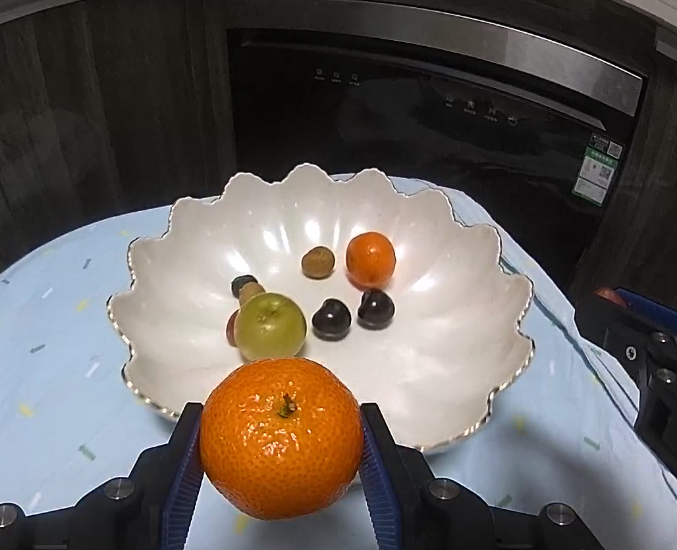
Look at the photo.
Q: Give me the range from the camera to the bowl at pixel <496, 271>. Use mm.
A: 291 millimetres
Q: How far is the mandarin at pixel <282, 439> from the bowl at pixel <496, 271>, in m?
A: 0.247 metres
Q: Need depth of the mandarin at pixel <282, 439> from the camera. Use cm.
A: 8.8 centimetres
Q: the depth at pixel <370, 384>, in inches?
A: 10.5 inches
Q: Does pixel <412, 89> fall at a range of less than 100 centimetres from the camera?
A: Yes
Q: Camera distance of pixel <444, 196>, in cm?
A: 33.9 centimetres
